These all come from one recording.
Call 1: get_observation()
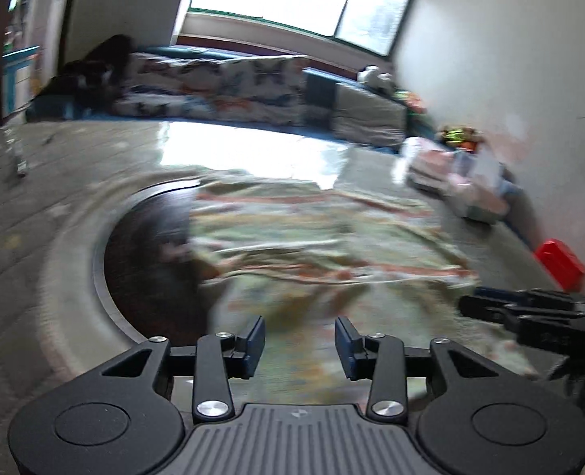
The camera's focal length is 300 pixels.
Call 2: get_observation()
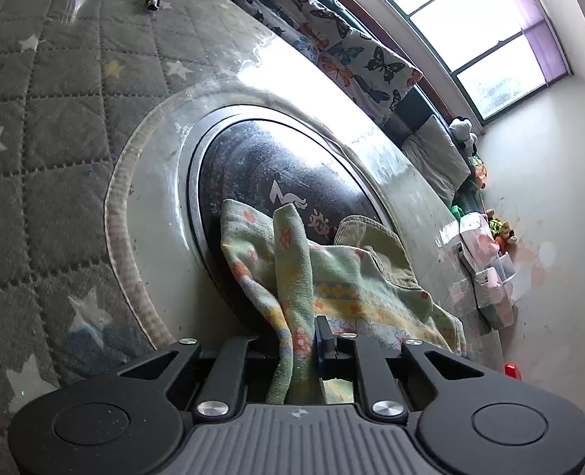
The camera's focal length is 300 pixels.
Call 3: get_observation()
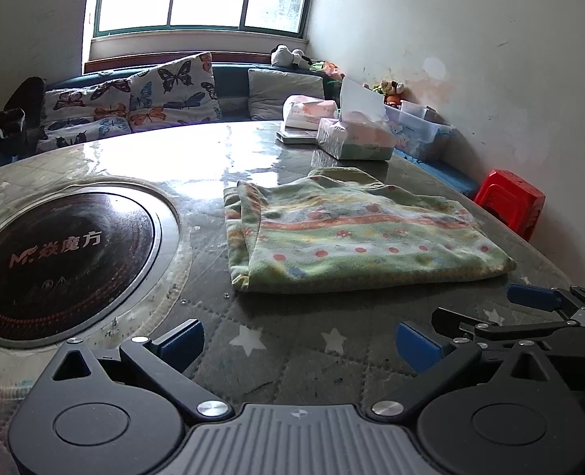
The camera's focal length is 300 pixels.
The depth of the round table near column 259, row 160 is 44.4 centimeters.
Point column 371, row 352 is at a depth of 19.4 centimeters.
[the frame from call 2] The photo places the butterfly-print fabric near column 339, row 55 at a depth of 152.2 centimeters.
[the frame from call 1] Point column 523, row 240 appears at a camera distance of 143.4 centimeters.
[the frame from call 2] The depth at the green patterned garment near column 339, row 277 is 19.5 centimeters.
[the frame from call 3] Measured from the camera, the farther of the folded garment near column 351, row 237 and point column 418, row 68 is point column 418, row 68.
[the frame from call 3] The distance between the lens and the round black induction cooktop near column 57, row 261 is 21.8 centimeters.
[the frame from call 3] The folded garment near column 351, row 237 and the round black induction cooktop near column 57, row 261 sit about 28.2 centimeters from each other.
